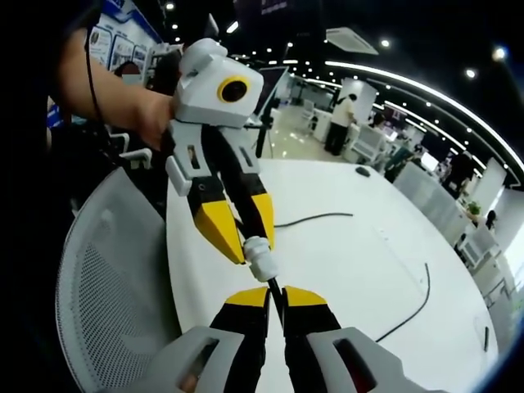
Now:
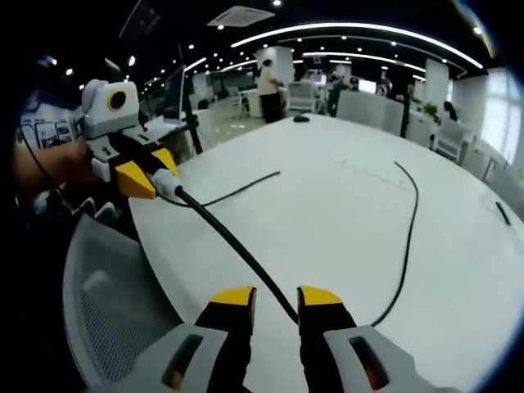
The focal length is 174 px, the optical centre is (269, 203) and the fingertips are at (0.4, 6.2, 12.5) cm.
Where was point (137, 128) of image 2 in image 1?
[241, 133]
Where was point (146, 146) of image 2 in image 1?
[246, 176]
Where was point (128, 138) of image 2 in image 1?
[226, 147]
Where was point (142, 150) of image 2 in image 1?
[239, 179]
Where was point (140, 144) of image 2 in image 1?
[240, 168]
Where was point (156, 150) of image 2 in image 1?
[258, 193]
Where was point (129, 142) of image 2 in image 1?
[227, 155]
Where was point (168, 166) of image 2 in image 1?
[266, 230]
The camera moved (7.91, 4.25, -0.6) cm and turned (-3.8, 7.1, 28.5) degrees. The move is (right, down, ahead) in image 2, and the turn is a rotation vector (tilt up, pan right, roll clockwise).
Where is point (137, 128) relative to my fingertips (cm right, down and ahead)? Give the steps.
Same point in image 1: (241, 133)
Lens distortion: too large to triangulate
Depth ≈ 16.3 cm
Right of the camera ≈ -17.2 cm
Down from the camera ≈ -9.9 cm
From the fingertips = (right, down, depth) − fingertips = (-17.2, -9.9, 16.3) − (0.4, 6.2, 12.5) = (-17.6, -16.1, 3.8) cm
Between the fingers? no
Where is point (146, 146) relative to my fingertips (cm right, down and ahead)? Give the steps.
Same point in image 1: (246, 176)
Lens distortion: too large to triangulate
Depth ≈ 14.4 cm
Right of the camera ≈ -13.2 cm
Down from the camera ≈ -6.2 cm
From the fingertips = (right, down, depth) − fingertips = (-13.2, -6.2, 14.4) − (0.4, 6.2, 12.5) = (-13.6, -12.4, 1.9) cm
Between the fingers? no
